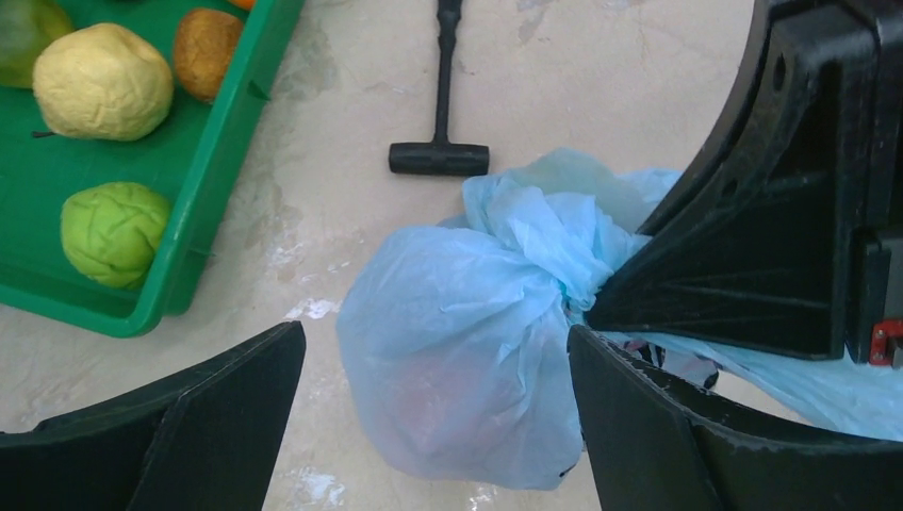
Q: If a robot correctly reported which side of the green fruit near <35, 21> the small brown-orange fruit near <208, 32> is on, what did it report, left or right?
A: Right
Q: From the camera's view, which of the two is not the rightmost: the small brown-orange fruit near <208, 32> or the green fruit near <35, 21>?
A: The green fruit
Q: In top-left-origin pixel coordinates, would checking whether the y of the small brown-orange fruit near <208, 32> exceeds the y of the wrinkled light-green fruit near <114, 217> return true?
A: No
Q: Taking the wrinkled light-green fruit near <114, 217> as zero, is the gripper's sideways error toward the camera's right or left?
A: Right
